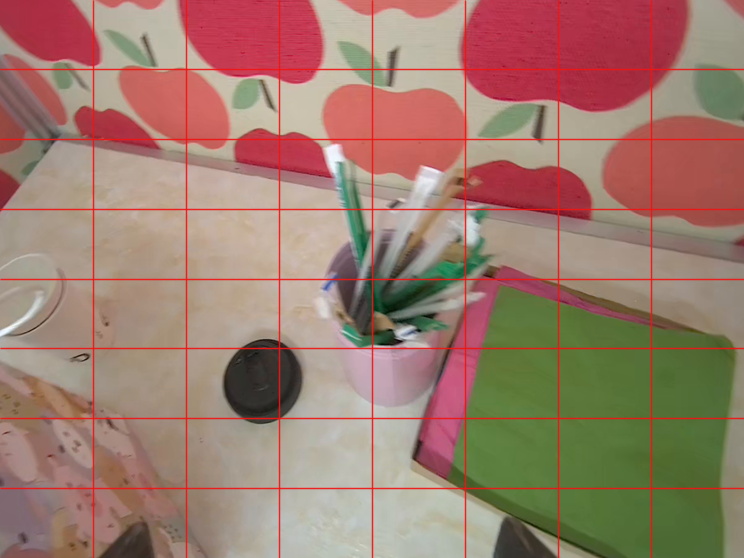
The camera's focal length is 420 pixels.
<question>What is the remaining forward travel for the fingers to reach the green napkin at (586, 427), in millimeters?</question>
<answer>225 millimetres.</answer>
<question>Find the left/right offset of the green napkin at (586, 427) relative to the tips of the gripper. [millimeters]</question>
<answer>Right by 233 millimetres.</answer>
